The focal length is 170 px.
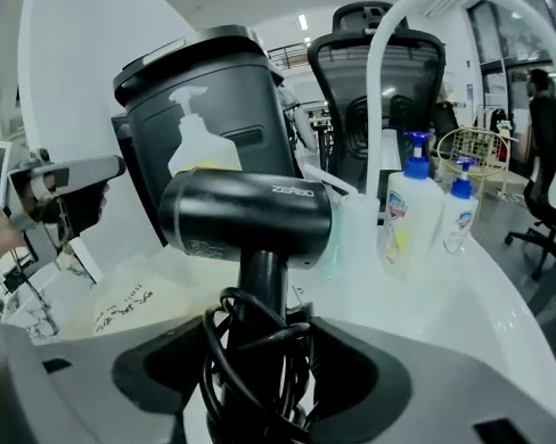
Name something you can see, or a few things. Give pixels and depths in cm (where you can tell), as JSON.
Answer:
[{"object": "black hair dryer", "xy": [246, 215], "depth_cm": 10.1}, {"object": "pale plastic bag", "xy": [121, 297]}, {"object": "office chair", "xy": [409, 72]}]

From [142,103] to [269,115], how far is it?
15.91 inches

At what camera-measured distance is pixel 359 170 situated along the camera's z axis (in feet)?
2.399

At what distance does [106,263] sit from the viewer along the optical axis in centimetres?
35.5

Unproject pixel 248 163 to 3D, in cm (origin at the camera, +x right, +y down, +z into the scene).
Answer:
(-8.6, -17.7, 50.0)

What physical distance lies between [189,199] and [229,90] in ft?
1.574

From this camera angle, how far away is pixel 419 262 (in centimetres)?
20.1

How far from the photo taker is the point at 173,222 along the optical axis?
0.323ft

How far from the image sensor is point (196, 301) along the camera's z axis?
0.854ft

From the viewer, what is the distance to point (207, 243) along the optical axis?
4.07 inches

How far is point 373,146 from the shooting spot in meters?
0.188

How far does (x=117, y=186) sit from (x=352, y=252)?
0.655 meters

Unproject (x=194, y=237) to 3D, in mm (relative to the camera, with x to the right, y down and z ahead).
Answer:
(-53, 10, 101)

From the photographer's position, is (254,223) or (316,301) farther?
(316,301)

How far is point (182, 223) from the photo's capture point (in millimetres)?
99

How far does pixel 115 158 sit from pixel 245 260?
0.624ft

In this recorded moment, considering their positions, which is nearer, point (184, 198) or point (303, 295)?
point (184, 198)
